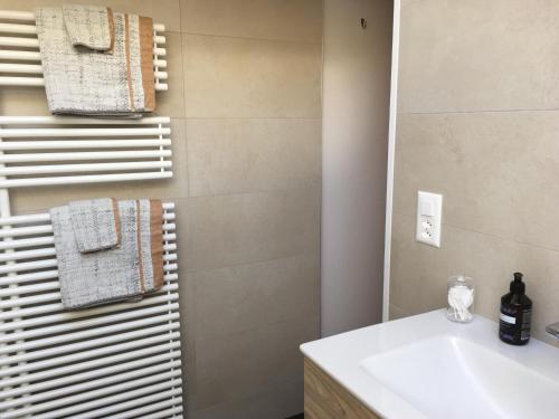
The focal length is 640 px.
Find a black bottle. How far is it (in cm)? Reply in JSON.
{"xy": [515, 314], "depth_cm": 156.1}
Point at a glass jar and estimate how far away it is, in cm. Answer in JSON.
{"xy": [460, 298], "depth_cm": 170.7}
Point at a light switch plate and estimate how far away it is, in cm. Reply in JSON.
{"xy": [428, 218], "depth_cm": 185.5}
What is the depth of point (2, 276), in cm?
218.8
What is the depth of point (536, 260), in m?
1.574
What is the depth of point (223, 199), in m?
2.577
